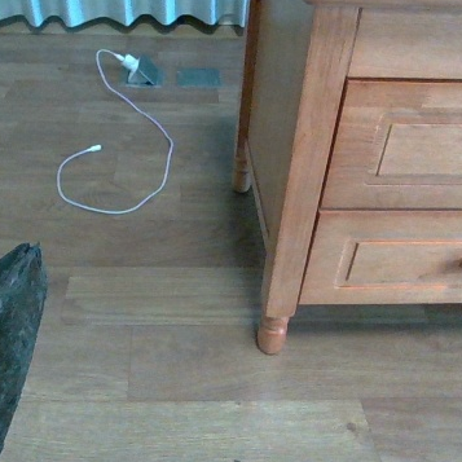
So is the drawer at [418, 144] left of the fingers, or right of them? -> right
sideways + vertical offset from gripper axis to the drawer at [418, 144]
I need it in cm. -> 20.5 centimetres right and 16.4 centimetres down
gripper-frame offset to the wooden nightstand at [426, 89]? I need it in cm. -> 19.8 centimetres right, 10.7 centimetres down and 35.6 centimetres forward
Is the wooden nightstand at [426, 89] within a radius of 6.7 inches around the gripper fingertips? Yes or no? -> no
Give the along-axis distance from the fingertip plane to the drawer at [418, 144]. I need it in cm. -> approx. 36.0 centimetres
